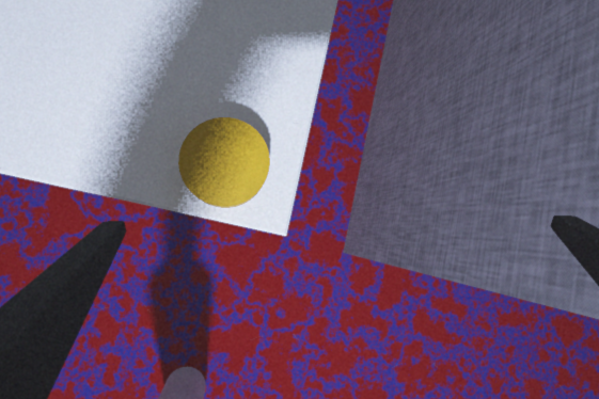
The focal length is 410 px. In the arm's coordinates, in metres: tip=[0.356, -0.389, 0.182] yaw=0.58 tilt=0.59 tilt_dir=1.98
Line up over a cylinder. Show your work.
Cylinder: pixel (224, 162)
Where the gripper would land: (273, 225)
Error right in the picture ≈ -0.036 m
Error up in the picture ≈ 0.042 m
Picture right, in the arm's axes = (cos(yaw), sin(yaw)) = (cos(0.58), sin(0.58)) = (0.836, 0.548)
Picture up, in the arm's axes = (-sin(yaw), cos(yaw)) = (-0.548, 0.836)
Move = error right * picture right + error up * picture up = -0.036 * (0.836, 0.548) + 0.042 * (-0.548, 0.836) = (-0.053, 0.015) m
Goal = tip + move = (0.356, -0.389) + (-0.053, 0.015) = (0.303, -0.374) m
Length of the move = sqrt((-0.053)^2 + 0.015^2) = 0.055 m
Lined up before moving (within 0.02 m)? 0.055 >= 0.02, so no
